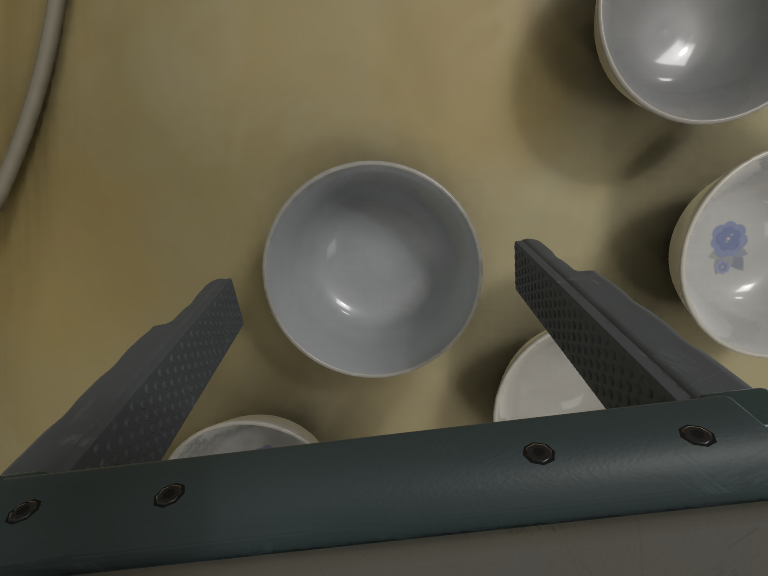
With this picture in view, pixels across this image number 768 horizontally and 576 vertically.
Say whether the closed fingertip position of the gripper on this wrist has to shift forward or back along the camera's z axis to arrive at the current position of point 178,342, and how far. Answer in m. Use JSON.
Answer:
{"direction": "back", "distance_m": 0.058}

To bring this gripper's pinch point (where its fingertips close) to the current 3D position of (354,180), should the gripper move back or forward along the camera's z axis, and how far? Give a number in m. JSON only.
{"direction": "forward", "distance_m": 0.031}

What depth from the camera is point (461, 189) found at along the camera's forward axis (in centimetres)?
27.8

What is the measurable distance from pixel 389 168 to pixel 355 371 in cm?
10.7

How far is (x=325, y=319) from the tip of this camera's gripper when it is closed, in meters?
0.070

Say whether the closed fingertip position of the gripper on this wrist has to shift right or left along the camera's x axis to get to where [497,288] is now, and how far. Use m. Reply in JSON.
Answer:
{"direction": "right", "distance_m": 0.078}

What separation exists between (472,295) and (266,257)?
107 mm

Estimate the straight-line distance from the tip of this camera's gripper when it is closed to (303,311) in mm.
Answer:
66

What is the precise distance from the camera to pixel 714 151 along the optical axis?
271 millimetres

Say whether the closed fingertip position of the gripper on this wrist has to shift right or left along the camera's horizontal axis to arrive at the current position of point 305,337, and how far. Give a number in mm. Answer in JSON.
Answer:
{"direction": "left", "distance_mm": 39}

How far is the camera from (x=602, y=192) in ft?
0.910

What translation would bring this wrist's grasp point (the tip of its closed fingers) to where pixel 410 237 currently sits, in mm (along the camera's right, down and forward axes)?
(20, -28, 63)

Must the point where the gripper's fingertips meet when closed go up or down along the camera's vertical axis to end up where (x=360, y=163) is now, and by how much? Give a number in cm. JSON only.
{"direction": "up", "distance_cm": 5.8}

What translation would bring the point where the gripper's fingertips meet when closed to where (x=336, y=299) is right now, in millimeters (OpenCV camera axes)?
(-25, 9, 69)

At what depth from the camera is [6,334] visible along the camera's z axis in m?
0.301

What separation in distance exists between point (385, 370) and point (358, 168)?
0.106 meters

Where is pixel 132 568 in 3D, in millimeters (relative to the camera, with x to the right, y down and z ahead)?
(-35, 39, 62)

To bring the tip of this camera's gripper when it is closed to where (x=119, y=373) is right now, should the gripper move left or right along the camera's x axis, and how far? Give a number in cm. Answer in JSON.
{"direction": "left", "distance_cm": 7.4}

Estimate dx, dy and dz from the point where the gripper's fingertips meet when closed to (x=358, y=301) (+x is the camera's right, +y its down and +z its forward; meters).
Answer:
(-0.012, 0.010, 0.071)

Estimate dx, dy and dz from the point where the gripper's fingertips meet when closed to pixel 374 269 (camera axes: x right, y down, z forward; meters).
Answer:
(-0.002, -0.009, 0.069)
